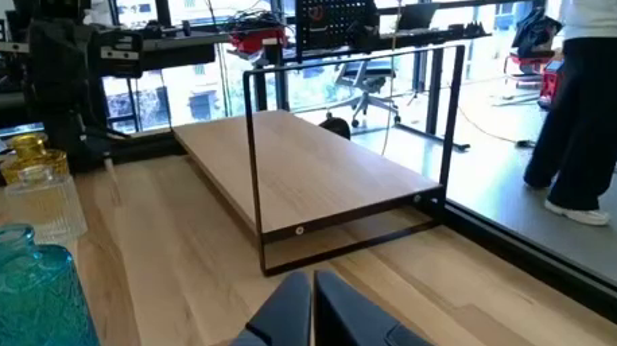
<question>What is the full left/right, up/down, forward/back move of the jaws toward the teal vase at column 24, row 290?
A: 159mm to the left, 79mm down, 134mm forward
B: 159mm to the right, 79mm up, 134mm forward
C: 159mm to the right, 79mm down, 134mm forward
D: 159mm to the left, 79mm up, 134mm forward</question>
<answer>A</answer>
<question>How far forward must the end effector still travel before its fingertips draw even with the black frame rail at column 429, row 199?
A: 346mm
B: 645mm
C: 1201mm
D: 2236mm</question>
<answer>A</answer>
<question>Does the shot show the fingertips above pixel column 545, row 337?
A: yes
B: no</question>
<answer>A</answer>
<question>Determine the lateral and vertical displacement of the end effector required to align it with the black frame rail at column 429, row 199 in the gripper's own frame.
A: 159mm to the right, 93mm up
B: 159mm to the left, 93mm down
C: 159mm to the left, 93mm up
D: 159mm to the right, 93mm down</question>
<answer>D</answer>
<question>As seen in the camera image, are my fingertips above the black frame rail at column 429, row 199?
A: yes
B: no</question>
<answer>B</answer>
